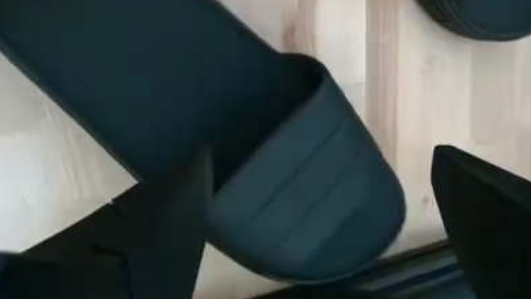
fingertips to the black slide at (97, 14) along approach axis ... 0.101 m.
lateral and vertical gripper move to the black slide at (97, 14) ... Left 0.095 m / up 0.018 m.
